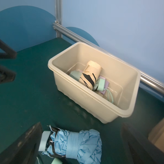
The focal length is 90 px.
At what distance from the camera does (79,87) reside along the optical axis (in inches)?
11.24

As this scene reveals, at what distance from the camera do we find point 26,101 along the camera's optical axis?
0.36 m

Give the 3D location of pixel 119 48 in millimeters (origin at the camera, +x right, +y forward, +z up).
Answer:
(194, 479, 163)

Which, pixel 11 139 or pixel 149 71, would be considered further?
pixel 149 71

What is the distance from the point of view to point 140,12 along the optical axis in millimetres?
361

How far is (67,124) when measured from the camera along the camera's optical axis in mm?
340

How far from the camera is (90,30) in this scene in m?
0.54

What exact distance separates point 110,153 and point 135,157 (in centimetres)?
28.4

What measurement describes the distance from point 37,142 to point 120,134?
0.34 m

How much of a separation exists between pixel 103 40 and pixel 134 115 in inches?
15.07

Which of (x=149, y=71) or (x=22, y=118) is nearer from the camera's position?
(x=22, y=118)

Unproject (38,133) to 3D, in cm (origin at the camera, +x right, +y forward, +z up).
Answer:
(-4.4, 9.2, -4.7)

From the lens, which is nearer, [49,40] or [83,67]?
[83,67]

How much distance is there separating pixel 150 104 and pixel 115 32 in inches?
14.68

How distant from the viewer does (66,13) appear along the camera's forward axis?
584 millimetres

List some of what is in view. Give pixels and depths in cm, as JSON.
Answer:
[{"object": "light blue umbrella", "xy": [76, 143], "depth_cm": 26.1}]

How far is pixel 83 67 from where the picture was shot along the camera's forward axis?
483mm

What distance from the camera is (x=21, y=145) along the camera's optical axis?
0.07 meters
